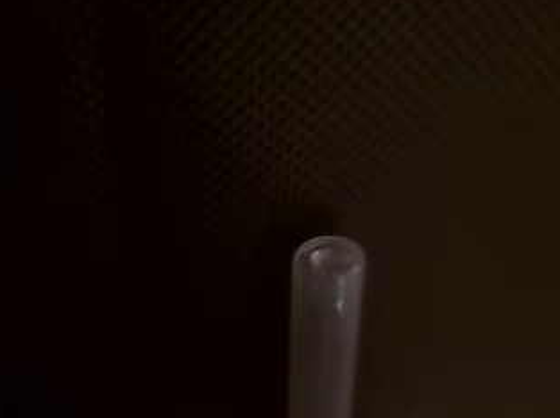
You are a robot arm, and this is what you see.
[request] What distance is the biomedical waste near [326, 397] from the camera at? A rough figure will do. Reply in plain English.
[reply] In camera coordinates, the biomedical waste near [326, 397] has a depth of 0.13m.
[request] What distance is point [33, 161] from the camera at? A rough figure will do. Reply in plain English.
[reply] In camera coordinates, point [33, 161] has a depth of 0.10m.
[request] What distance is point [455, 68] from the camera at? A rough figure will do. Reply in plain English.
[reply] In camera coordinates, point [455, 68] has a depth of 0.11m.
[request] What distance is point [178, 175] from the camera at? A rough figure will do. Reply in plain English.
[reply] In camera coordinates, point [178, 175] has a depth of 0.11m.
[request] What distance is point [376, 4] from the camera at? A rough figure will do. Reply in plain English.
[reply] In camera coordinates, point [376, 4] has a depth of 0.10m.
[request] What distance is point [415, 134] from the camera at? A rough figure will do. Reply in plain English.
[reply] In camera coordinates, point [415, 134] has a depth of 0.11m.
